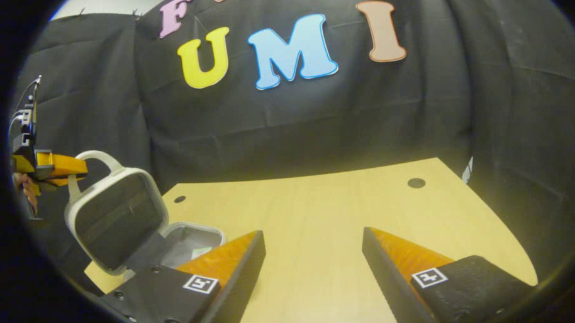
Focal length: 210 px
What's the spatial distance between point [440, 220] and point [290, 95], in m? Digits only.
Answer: 0.689
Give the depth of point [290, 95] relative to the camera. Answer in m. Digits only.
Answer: 0.740
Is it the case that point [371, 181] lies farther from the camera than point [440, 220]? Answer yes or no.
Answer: Yes
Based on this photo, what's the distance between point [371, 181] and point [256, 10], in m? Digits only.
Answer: 0.917
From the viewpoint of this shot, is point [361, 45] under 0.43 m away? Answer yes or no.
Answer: No
